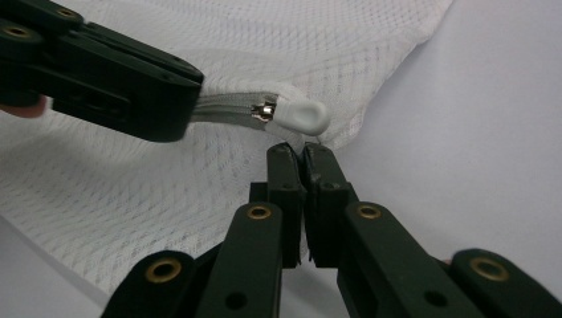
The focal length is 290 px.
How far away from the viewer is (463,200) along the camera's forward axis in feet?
0.452

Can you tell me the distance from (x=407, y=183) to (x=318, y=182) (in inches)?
3.37

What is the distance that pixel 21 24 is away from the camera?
9.1cm

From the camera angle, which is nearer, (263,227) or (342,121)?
(263,227)

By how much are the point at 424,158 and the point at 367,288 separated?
4.37 inches

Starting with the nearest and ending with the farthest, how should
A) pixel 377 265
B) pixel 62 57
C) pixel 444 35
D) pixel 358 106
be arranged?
pixel 377 265 < pixel 62 57 < pixel 358 106 < pixel 444 35

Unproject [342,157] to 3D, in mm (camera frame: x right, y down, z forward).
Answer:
(33, -1, 156)

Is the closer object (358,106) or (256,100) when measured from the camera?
(256,100)

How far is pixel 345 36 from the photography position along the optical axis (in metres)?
0.222

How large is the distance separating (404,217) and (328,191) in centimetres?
7.7

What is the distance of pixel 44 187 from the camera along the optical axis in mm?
165

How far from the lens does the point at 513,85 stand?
184 millimetres

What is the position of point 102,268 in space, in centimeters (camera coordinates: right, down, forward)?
(-7.2, 4.5, 11.6)

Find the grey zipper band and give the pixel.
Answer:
(225, 105)

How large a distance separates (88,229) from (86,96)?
0.267 ft

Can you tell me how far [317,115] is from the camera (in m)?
0.095

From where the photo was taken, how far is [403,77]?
0.635 ft

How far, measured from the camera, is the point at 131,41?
9.7 centimetres
